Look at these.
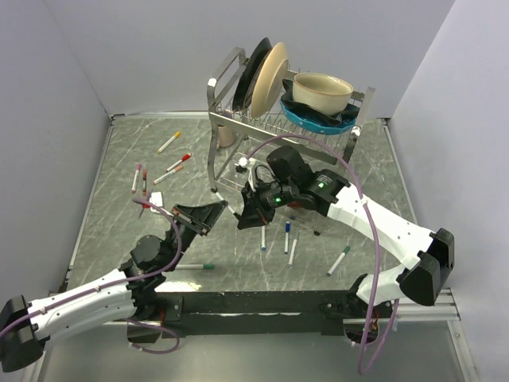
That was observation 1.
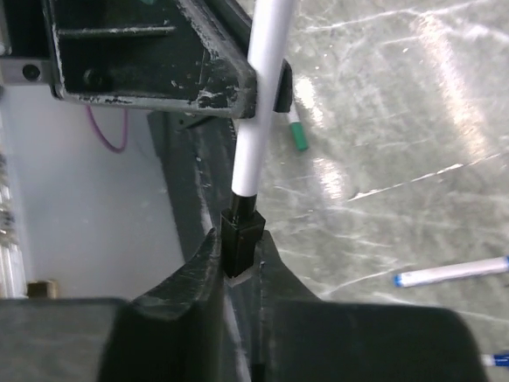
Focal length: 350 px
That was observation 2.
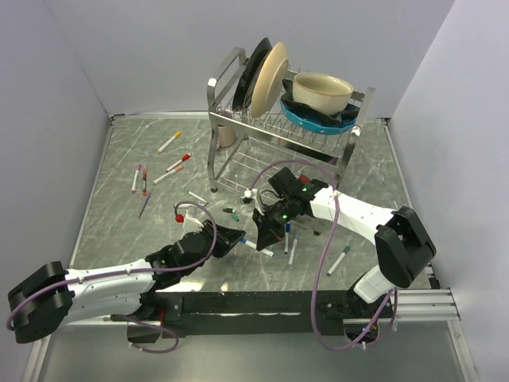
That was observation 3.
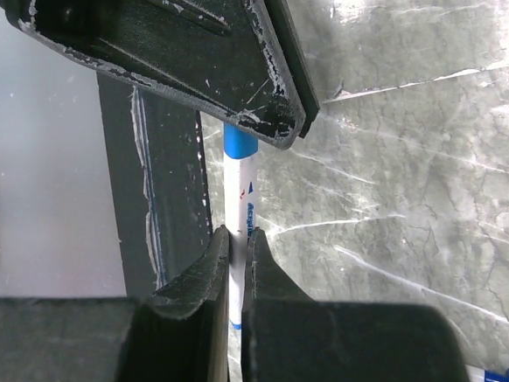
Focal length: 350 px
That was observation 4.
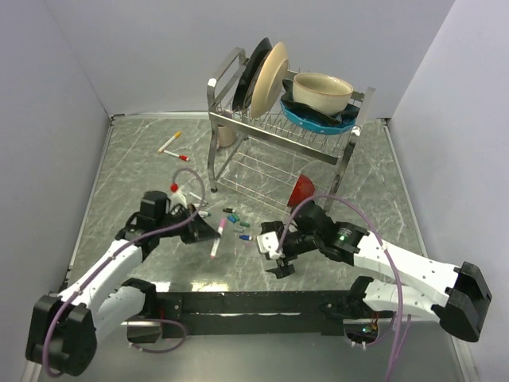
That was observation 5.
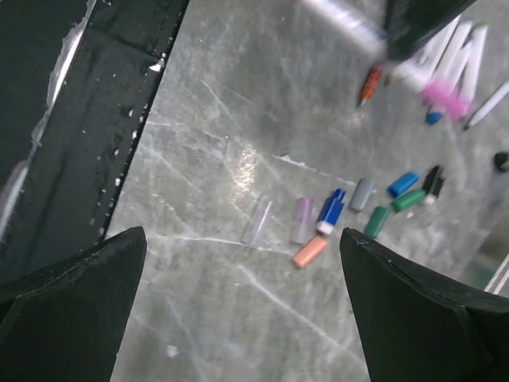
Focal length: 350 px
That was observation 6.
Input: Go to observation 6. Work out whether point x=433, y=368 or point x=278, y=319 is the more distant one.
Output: point x=278, y=319
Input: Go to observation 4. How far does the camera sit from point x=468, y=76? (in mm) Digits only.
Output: 183
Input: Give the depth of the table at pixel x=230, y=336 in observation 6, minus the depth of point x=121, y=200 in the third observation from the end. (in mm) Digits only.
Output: -64
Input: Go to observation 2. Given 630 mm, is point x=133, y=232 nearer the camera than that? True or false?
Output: True
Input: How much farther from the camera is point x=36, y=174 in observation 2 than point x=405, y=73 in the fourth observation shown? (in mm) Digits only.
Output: 419
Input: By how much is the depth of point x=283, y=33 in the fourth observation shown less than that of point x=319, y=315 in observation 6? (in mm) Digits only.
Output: 193
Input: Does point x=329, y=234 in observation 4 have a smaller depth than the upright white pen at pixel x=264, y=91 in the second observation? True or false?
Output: False
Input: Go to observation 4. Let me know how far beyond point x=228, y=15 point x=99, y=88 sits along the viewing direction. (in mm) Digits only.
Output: 244
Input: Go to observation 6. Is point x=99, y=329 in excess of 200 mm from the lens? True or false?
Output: False
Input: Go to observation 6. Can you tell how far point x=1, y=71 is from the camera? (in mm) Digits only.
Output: 239
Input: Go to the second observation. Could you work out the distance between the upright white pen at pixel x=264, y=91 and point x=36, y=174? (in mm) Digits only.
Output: 657
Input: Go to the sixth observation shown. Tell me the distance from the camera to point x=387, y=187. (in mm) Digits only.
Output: 325
